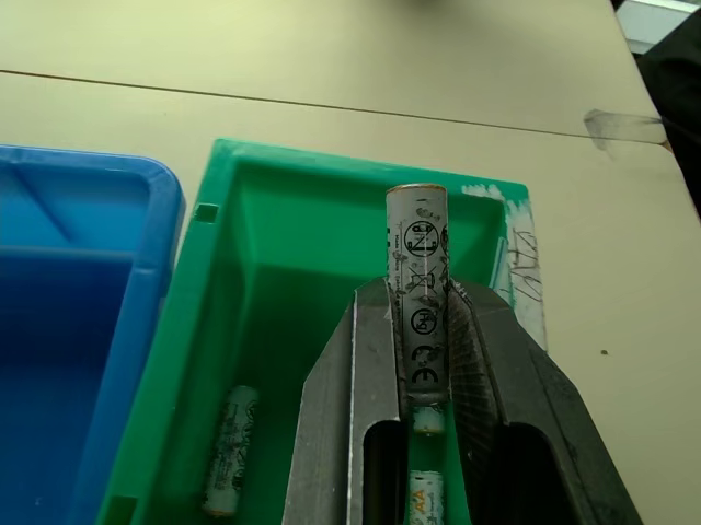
Let me know the depth of the green bin located at (275, 283). Round it. Tell me briefly.
Around 21 centimetres.
the depth at the point at (363, 95)? Round it. Tell me briefly.
Close to 30 centimetres.
distance camera the point at (413, 318)
Round it. Tell me briefly.
Roughly 9 centimetres from the viewpoint.
Let me know the depth of the point at (320, 441). Round it. Tell me briefly.
Maybe 6 centimetres.
Estimate the distance from the camera to the point at (173, 247). Round it. Answer in a sentence.
I'd estimate 15 centimetres.
What distance separates the point at (454, 316) from the camera? Round it. Answer in a sentence.
The camera is 9 centimetres from the point at (454, 316).
